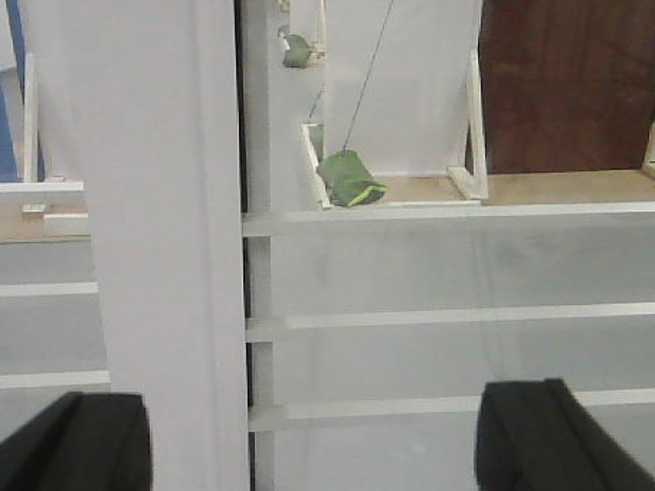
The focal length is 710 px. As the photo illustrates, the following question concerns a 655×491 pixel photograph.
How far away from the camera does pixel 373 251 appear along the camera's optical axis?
39.9cm

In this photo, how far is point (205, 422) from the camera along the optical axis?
42.4 centimetres

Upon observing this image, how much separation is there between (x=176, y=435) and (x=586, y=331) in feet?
0.838

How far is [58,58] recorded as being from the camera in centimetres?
38.8

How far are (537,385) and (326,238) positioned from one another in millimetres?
284

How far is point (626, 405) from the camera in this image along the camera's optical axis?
460mm

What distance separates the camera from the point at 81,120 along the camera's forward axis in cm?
34.5

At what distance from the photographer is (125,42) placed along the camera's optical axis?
331mm

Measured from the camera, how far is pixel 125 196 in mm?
362

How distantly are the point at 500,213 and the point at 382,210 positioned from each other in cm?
6.8

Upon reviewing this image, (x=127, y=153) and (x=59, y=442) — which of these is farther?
(x=127, y=153)

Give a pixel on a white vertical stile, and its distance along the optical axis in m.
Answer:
(159, 297), 0.386 m

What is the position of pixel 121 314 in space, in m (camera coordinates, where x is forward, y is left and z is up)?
(0.391, 0.113, -0.039)

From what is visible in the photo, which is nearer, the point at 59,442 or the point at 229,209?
the point at 59,442

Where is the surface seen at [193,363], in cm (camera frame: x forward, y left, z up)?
(40.6, 7.6, -6.8)

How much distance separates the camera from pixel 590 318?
16.89 inches

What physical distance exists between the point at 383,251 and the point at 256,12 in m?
0.144
